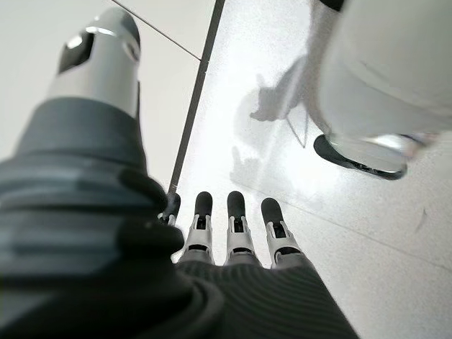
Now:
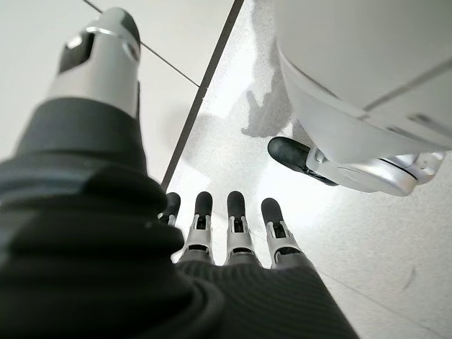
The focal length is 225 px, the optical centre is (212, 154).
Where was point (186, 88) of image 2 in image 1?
[188, 62]
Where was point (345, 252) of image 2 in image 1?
[356, 202]
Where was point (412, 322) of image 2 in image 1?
[426, 261]
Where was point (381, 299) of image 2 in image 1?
[393, 242]
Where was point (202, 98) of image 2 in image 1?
[205, 72]
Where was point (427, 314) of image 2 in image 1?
[441, 252]
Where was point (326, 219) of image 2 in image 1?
[335, 174]
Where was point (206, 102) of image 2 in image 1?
[209, 76]
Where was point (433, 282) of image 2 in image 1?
[445, 221]
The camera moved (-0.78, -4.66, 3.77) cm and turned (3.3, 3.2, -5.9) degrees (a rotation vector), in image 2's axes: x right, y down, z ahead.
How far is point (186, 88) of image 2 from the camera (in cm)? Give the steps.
Match in image 1: (188, 62)
Lens distortion: small
Without the rotation = (188, 62) rotated by (-3.3, -3.2, 5.9) degrees = (185, 74)
Disparity in y = 74 - 88 = -14 px
Pixels from centre = 74 - 154 = -80 px
Depth = (focal length * move down - pixels from centre * move ahead) / disparity = (225 * (-4.66) - (-80) * 3.77) / (-14) = (-1048.5 - (-301.6)) / (-14) = -746.9 / (-14) = 53.4 cm
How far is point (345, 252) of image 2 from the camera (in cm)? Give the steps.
Match in image 1: (356, 202)
Lens distortion: too large to triangulate
Depth by eye: about 57.6 cm
